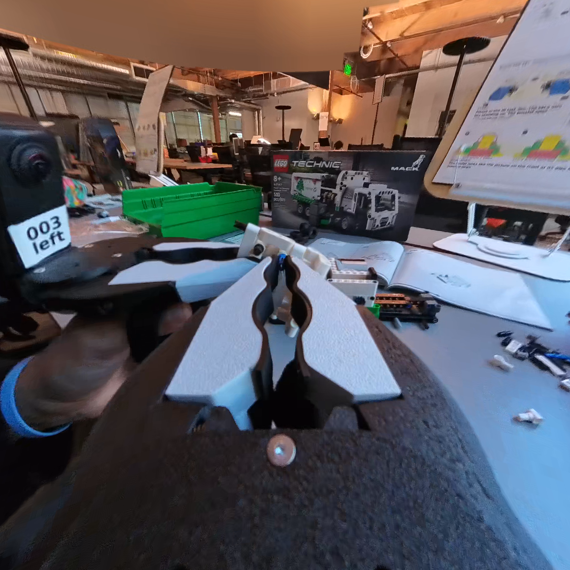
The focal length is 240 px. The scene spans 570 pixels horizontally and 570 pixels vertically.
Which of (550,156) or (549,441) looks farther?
(550,156)

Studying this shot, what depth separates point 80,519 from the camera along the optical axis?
0.041 metres

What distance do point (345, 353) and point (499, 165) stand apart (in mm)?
555

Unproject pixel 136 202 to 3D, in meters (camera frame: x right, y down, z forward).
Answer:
(-0.378, -0.210, 0.607)

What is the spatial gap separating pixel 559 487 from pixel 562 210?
0.407 m

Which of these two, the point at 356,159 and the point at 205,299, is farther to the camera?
the point at 356,159

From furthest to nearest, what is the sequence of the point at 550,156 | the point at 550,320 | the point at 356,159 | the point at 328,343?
1. the point at 356,159
2. the point at 550,156
3. the point at 550,320
4. the point at 328,343

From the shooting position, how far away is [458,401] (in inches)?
8.15

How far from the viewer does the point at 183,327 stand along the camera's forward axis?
3.36 inches

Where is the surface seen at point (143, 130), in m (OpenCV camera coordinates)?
(-0.660, -0.722, 1.115)

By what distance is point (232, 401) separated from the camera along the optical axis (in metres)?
0.067

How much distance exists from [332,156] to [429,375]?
585 mm

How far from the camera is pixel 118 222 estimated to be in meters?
0.536

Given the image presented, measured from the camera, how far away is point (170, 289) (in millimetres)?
136

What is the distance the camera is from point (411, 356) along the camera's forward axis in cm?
7.5

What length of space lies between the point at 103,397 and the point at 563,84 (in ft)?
2.466

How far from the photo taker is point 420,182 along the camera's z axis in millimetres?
515

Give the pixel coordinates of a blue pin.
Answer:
(280, 258)
